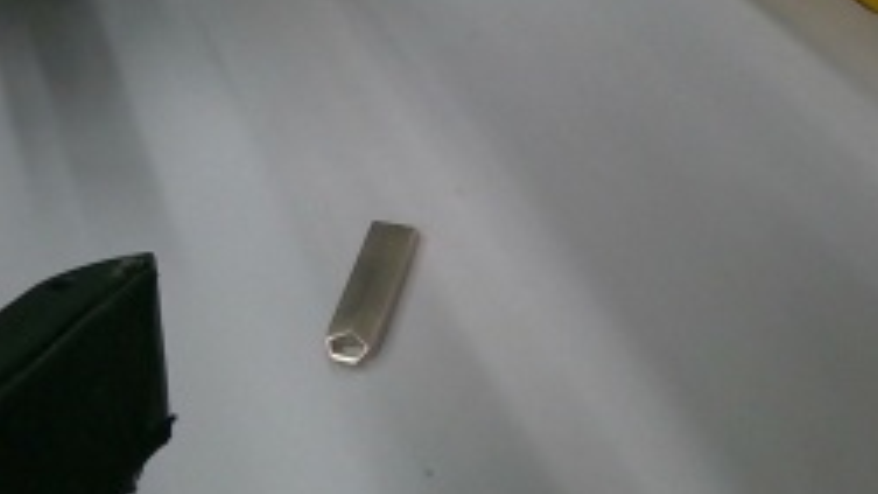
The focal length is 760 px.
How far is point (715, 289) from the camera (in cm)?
17.8
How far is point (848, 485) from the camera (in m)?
0.150
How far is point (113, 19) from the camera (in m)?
0.269
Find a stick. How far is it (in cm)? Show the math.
Position in the image: (372, 292)
Edge pixels: (344, 361), (400, 225)
Size in the image = √((400 - 344)² + (361 - 225)²) = 147 px
True size ≈ 3.7 cm
Depth = focal length × true size / size in the image = 760 × 3.7 / 147 = 19.1 cm
